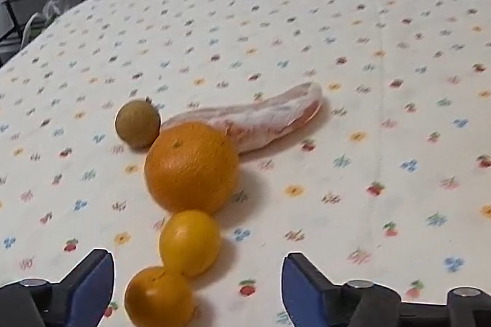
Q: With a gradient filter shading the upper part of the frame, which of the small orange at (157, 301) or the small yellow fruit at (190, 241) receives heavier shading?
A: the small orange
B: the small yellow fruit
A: B
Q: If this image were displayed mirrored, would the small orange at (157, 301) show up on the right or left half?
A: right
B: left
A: A
